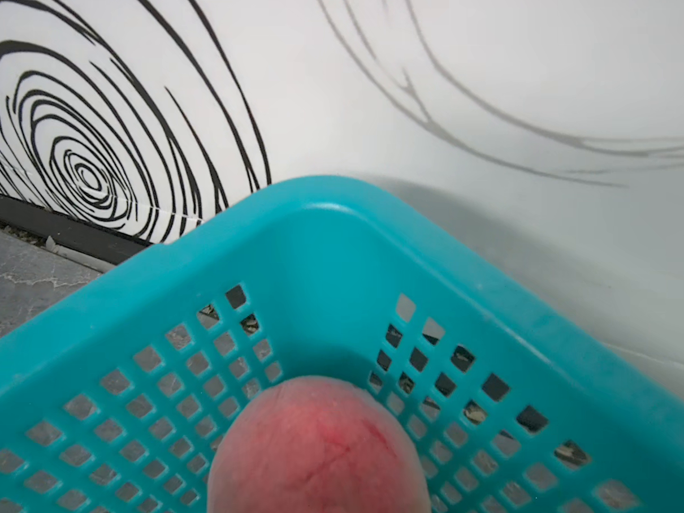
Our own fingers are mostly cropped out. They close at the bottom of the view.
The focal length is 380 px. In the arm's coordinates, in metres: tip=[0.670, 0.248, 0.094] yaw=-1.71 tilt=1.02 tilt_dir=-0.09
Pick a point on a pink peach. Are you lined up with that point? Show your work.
Pink peach: at (317, 500)
Spot straight below the gripper: (315, 509)
Gap right in the image ~ 0.001 m
Gap up in the image ~ 0.002 m
Image right, in the arm's axes = (cos(yaw), sin(yaw)) = (cos(-1.71), sin(-1.71)) = (-0.139, -0.990)
Image up, in the arm's axes = (-sin(yaw), cos(yaw)) = (0.990, -0.139)
Move = gap right * image right + gap up * image up = 0.001 * (-0.139, -0.990) + 0.002 * (0.990, -0.139) = (0.002, -0.001) m
New position = tip + move = (0.670, 0.248) + (0.002, -0.001) = (0.672, 0.247) m
Length of the move = sqrt(0.002**2 + (-0.001)**2) = 0.002 m
Lined up (within 0.02 m)? 0.002 < 0.02, so yes
